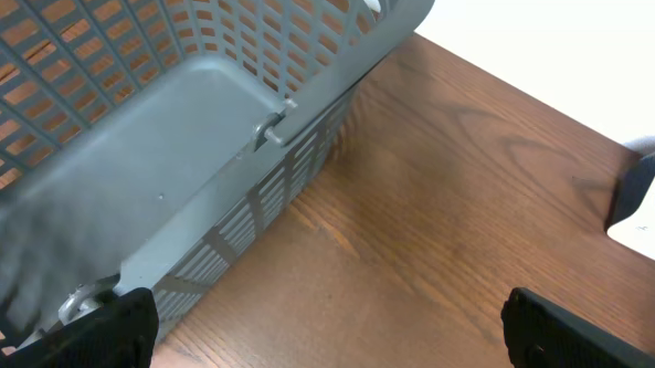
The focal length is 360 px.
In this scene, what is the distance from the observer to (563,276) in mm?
434

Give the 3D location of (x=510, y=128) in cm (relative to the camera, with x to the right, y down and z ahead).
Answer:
(26.2, -7.9, 50.9)

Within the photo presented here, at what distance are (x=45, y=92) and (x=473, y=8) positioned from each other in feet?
1.700

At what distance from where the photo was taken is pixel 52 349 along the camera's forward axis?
2.62 inches

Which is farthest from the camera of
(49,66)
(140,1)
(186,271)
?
(140,1)

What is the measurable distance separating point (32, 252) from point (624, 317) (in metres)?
0.667

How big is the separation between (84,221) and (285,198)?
0.226 m

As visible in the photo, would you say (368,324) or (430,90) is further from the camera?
(430,90)

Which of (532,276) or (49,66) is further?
(532,276)

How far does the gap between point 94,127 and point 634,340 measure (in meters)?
0.674

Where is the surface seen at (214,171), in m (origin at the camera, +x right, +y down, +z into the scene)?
(-0.133, -0.014, 0.424)

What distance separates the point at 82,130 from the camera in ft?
1.327

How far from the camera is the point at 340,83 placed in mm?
169

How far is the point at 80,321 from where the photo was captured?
0.076 m

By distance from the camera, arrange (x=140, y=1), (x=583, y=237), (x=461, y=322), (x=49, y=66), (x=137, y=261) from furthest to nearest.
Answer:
(x=583, y=237)
(x=461, y=322)
(x=140, y=1)
(x=49, y=66)
(x=137, y=261)

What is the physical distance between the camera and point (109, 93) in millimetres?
404

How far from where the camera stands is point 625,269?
44.4 cm

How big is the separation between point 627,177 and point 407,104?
1.033 ft

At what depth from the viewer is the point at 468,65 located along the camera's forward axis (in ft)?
1.792

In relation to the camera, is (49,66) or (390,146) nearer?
(49,66)

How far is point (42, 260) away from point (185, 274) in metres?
0.250

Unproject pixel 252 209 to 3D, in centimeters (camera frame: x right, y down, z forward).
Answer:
(-5.4, 1.8, 26.1)

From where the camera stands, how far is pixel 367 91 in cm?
51.4
